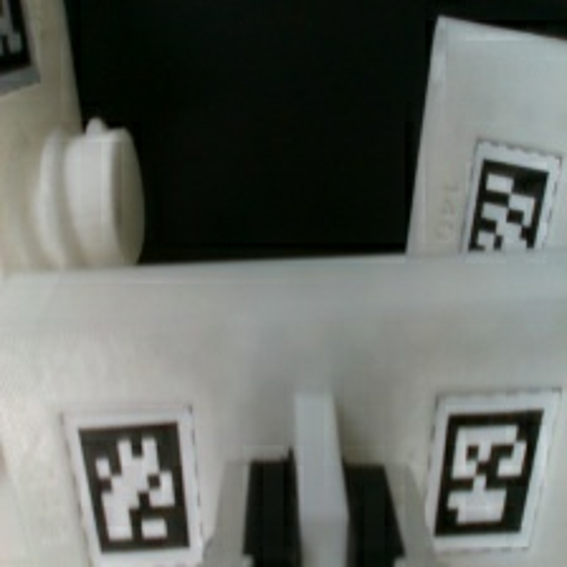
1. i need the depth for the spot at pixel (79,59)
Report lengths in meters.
0.127 m.
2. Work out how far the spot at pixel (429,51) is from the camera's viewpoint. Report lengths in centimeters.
12.4 cm.
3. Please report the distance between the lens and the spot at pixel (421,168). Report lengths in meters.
0.125 m.
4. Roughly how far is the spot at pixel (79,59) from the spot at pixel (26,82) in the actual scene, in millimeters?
25 mm.
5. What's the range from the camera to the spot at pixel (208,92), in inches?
5.0 in.
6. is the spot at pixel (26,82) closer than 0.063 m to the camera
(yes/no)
No.
